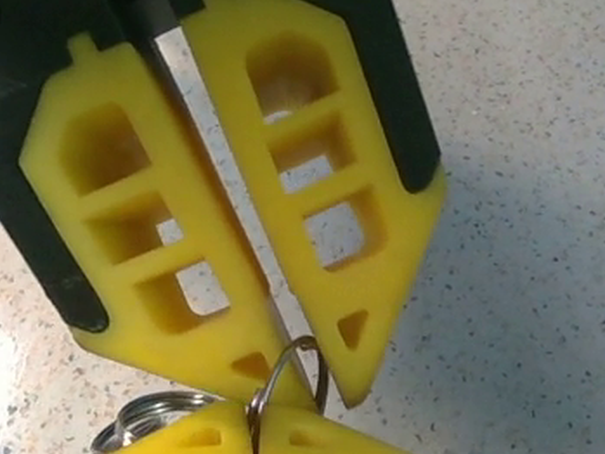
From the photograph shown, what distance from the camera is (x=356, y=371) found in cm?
10.1

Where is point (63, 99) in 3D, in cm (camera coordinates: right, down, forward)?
(-3.1, -1.7, 8.6)

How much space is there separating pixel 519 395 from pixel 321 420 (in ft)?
0.780

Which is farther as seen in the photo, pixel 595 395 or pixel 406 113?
pixel 595 395

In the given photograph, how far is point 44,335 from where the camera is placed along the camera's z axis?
0.292m

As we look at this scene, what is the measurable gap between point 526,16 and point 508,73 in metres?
0.058

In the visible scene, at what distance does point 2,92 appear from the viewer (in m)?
0.085

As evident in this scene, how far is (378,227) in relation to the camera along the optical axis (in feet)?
0.324

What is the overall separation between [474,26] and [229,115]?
0.380m

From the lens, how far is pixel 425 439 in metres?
0.286

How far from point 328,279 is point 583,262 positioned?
0.278 metres

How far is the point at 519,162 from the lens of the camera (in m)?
0.372

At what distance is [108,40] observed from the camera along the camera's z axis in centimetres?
8.6

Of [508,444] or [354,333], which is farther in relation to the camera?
[508,444]

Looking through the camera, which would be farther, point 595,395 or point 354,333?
point 595,395

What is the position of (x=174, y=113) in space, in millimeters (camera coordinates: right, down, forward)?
(-18, -16, 93)

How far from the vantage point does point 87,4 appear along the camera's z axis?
0.278 ft

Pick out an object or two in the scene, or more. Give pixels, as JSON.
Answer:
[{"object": "keyring", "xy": [285, 357]}]
